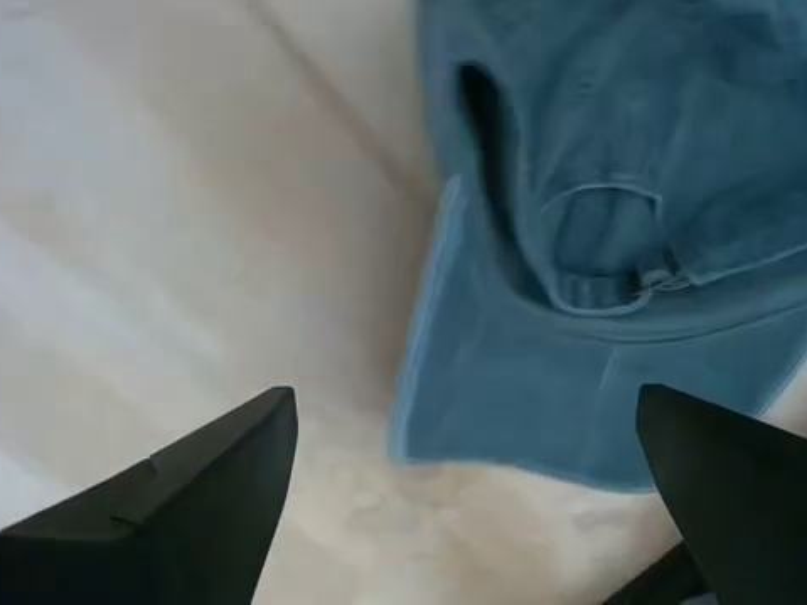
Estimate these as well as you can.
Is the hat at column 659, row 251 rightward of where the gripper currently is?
Yes
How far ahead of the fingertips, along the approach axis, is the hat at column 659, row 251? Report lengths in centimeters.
The hat at column 659, row 251: 12.5 cm.
